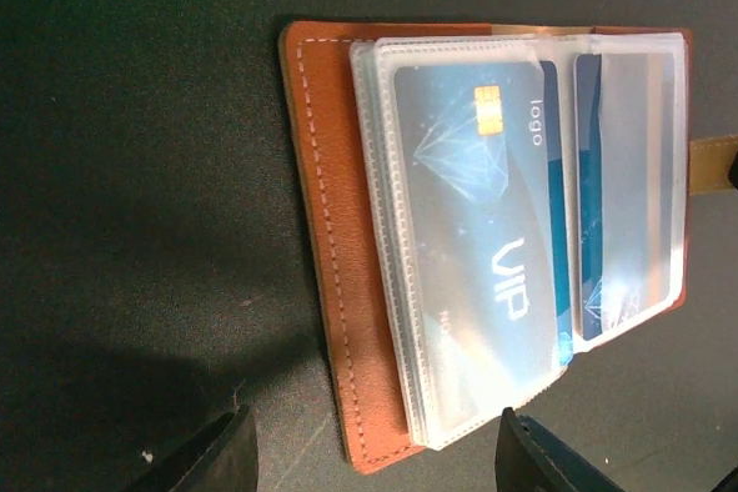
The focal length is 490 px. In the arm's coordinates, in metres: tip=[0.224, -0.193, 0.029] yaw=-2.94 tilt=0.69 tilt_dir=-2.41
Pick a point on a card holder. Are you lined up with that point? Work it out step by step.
Card holder: at (331, 252)
Going straight down, the gripper lands at: (318, 400)
Error right in the picture ≈ 0.000 m
Error up in the picture ≈ 0.036 m
Picture right, in the arm's axes = (cos(yaw), sin(yaw)) = (cos(-2.94), sin(-2.94)) = (-0.980, -0.200)
Picture up, in the arm's axes = (-sin(yaw), cos(yaw)) = (0.200, -0.980)
Move = error right · picture right + error up · picture up = 0.000 · (-0.980, -0.200) + 0.036 · (0.200, -0.980) = (0.007, -0.035) m
Target = tip + move = (0.224, -0.193) + (0.007, -0.035) = (0.231, -0.228) m
Length of the move = √(0.007² + (-0.035)²) = 0.036 m
Lined up (within 0.02 m)? 0.036 ≥ 0.02, so no
